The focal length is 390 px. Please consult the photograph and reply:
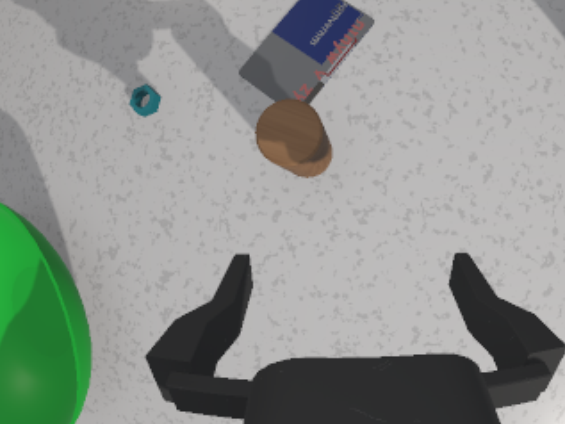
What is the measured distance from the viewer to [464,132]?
0.723ft

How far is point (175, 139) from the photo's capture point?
0.845 ft

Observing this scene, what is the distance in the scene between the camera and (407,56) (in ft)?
0.743

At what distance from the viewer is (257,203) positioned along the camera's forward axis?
0.247 meters

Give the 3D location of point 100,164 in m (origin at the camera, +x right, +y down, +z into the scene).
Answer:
(-0.139, -0.031, 0.270)

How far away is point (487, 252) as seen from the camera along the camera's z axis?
0.219 meters

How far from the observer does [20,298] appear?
11.27 inches

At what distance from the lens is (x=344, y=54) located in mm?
234

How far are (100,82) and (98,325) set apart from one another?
0.614ft

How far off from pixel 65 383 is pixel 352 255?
256 millimetres

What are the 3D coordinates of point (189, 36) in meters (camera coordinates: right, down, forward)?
(-0.071, -0.125, 0.256)

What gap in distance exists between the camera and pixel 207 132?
253mm
